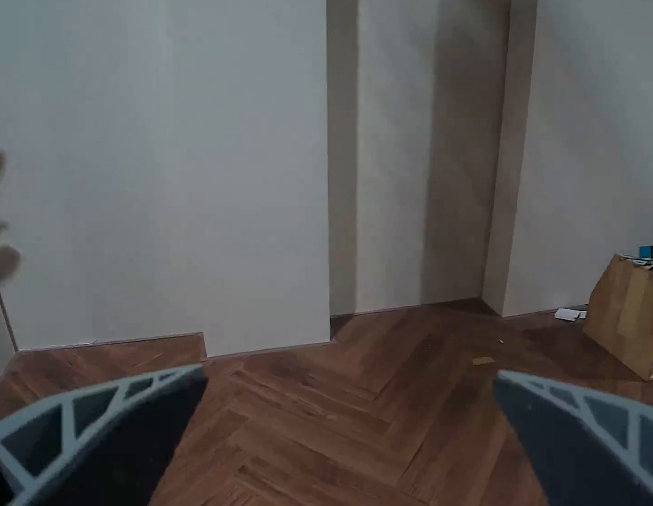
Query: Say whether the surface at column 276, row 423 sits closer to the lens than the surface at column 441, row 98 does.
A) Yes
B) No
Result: A
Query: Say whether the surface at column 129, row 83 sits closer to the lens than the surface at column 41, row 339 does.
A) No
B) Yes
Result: B
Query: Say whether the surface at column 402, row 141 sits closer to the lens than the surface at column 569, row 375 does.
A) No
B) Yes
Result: A
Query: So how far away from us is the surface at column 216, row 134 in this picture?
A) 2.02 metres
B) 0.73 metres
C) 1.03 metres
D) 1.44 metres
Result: D
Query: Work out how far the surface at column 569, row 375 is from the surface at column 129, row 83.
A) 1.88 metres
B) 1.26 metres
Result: A
